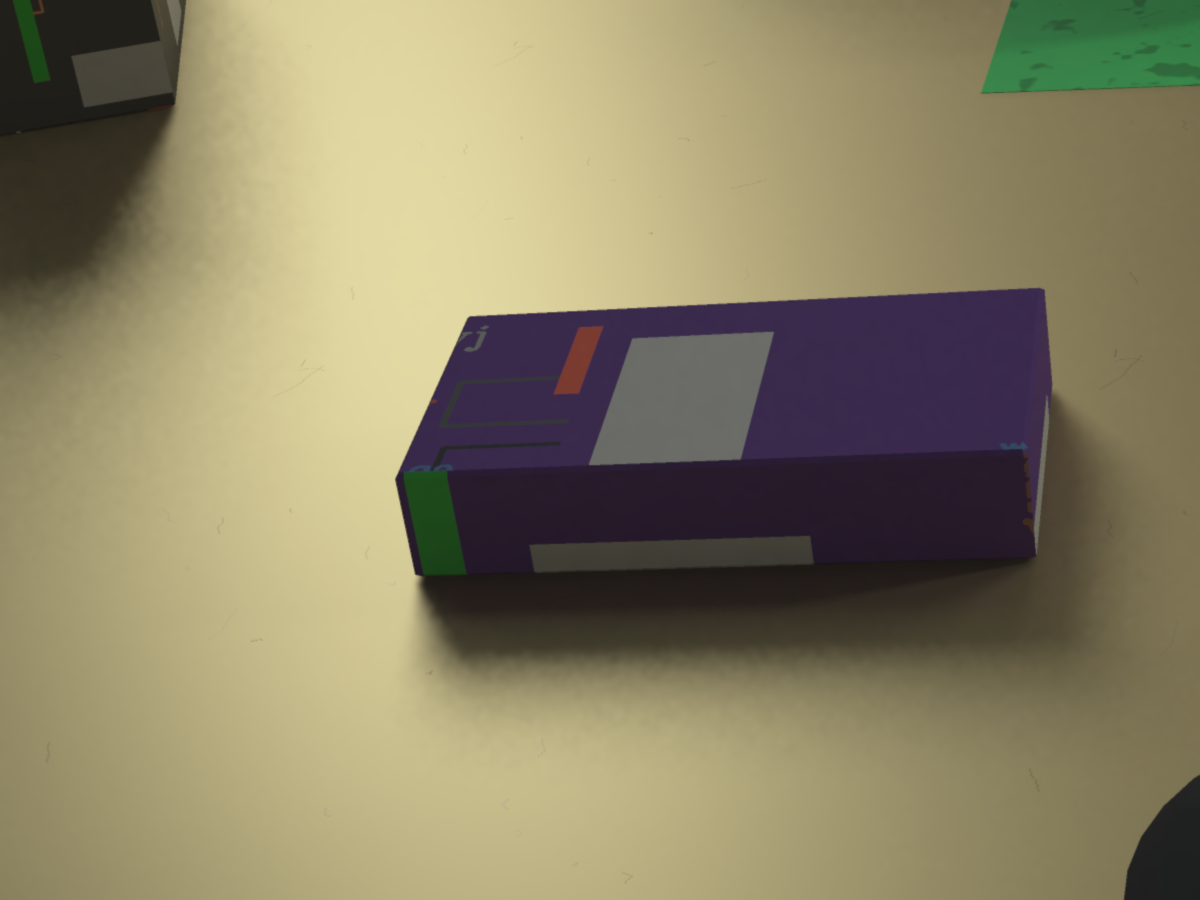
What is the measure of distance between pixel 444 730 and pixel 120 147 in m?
0.266

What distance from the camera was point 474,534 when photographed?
49.2 cm

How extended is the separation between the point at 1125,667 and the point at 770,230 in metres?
0.173

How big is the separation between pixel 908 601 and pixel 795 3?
0.262 m

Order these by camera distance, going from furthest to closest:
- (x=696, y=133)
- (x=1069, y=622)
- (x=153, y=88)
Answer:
(x=153, y=88) → (x=696, y=133) → (x=1069, y=622)

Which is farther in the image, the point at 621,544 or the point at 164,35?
the point at 164,35

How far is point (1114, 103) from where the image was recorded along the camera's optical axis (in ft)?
2.045

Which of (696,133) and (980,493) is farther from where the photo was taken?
(696,133)

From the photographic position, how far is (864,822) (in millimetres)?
423

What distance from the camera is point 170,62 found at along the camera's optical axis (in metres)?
0.704

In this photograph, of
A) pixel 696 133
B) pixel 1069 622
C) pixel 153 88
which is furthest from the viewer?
pixel 153 88

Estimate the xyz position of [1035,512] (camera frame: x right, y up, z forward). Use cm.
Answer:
(7.0, -1.0, 47.6)

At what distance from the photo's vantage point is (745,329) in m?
0.515

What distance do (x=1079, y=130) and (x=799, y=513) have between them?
0.170 metres

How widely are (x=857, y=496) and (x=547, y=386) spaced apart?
62 mm

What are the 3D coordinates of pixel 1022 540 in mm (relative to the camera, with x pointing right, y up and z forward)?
(67, -14, 474)

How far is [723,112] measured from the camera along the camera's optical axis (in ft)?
2.131

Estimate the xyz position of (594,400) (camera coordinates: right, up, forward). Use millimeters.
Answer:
(-1, 8, 501)

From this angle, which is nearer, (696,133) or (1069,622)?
(1069,622)

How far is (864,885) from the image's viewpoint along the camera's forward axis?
0.411 metres

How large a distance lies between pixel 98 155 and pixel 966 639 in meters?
0.297

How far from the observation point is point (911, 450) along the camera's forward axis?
0.471 meters

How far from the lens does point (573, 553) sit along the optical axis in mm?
490
